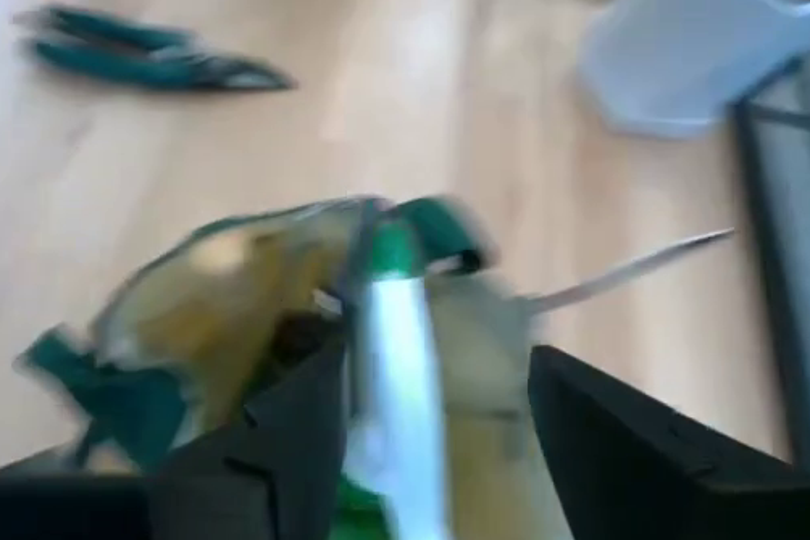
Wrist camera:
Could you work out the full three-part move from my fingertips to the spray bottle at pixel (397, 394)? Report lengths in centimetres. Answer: 1.0 cm left, 2.0 cm down and 2.1 cm forward.
